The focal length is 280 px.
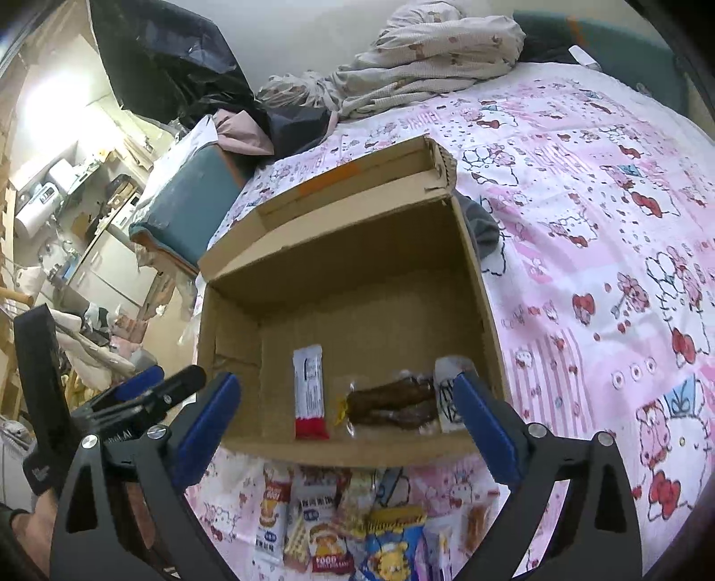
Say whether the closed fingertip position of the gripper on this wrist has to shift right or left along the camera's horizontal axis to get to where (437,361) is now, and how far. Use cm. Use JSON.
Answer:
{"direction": "right", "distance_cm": 8.4}

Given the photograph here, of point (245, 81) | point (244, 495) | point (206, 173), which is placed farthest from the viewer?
point (245, 81)

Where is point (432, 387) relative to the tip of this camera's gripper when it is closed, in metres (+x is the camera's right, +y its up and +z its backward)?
(0.078, -0.046, -0.108)

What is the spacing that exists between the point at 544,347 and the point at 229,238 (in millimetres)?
398

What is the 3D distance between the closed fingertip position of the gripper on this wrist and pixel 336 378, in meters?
0.167

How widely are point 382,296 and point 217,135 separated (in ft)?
2.916

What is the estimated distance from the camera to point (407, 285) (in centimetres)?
29.2

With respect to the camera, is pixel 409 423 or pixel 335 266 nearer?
pixel 409 423

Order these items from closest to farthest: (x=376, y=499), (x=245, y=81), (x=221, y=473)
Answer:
(x=376, y=499) < (x=221, y=473) < (x=245, y=81)

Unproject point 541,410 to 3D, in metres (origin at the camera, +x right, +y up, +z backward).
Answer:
(0.168, -0.097, -0.179)

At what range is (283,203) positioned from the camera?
0.407 meters

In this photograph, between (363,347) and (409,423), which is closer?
(409,423)

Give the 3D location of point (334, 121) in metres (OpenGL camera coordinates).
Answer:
(-0.041, 0.631, -0.841)

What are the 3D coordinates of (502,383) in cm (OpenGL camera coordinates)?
(9.1, -5.1, -13.8)

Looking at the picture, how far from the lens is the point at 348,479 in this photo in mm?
217

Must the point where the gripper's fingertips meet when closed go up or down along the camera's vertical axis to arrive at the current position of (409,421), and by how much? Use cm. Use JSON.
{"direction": "down", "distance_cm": 8.0}

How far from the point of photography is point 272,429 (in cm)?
30.0

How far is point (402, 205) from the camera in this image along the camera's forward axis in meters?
0.206

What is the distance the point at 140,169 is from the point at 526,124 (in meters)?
3.317

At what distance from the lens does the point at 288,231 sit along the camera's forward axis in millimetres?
321

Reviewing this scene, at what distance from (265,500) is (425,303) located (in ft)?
0.930

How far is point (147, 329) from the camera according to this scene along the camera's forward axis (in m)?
1.876

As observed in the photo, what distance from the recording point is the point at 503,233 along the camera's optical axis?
287 millimetres

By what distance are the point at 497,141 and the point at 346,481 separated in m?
0.554

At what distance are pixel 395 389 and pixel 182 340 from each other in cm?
158.8

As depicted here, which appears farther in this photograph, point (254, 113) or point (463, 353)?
point (254, 113)

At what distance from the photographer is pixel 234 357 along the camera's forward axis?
1.012 feet
